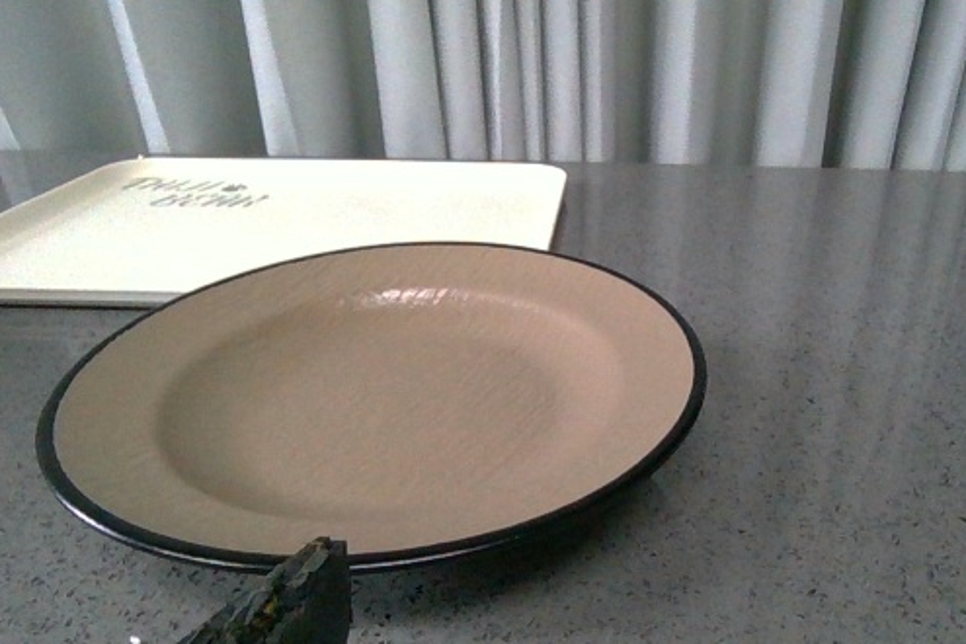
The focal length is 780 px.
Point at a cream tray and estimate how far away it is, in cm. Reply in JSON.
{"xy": [256, 225], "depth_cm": 54.9}
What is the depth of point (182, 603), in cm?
24.2
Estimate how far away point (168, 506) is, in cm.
21.6
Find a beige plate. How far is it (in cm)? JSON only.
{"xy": [373, 401], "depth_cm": 31.3}
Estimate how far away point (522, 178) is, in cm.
63.8
